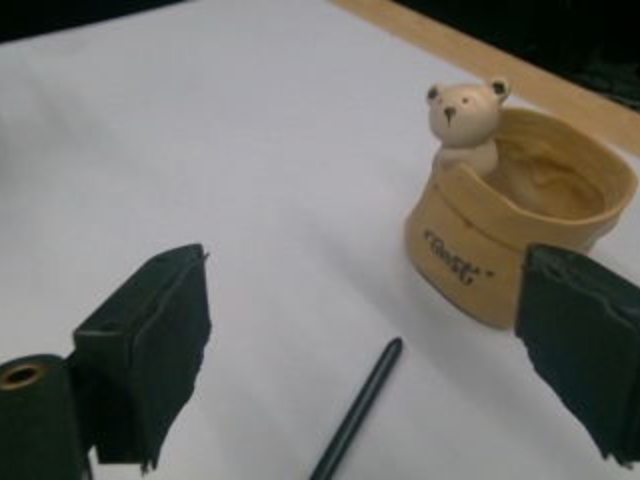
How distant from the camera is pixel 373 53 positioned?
0.415 metres

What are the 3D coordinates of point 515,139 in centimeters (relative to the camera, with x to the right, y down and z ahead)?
(9.5, -4.9, 21.0)

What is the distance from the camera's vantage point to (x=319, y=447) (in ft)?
0.583

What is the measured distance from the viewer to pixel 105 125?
0.329 m

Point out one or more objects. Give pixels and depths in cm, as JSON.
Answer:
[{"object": "pen", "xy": [355, 411], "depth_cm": 18.4}, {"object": "pot", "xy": [519, 235], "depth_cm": 16.5}]

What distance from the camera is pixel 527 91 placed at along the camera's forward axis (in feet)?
1.308

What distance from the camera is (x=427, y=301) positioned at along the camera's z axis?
0.741 ft

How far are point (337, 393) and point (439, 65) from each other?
0.327 m

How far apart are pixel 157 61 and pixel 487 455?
0.401 metres

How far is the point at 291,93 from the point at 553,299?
0.322 metres

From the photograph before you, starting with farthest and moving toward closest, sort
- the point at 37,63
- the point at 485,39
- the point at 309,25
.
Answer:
the point at 485,39 → the point at 309,25 → the point at 37,63

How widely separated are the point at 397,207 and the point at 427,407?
0.413ft

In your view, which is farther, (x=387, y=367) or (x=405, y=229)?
(x=405, y=229)

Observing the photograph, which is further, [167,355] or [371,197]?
[371,197]

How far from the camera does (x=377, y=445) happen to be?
17.8cm

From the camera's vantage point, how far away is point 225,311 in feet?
0.725

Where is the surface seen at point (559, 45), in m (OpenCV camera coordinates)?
(0.801, -0.653, 1.437)

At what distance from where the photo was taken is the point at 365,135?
32.4 centimetres
